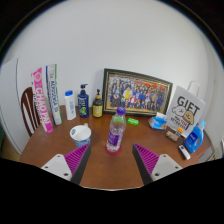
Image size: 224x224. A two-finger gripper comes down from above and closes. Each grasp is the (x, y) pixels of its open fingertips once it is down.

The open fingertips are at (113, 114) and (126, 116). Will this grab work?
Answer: Yes

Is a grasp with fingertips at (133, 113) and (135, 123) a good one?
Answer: No

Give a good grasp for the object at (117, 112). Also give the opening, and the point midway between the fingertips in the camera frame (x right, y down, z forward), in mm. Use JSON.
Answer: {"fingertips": [[113, 115], [127, 117]], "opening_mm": 47, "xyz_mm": [25, 16, 286]}

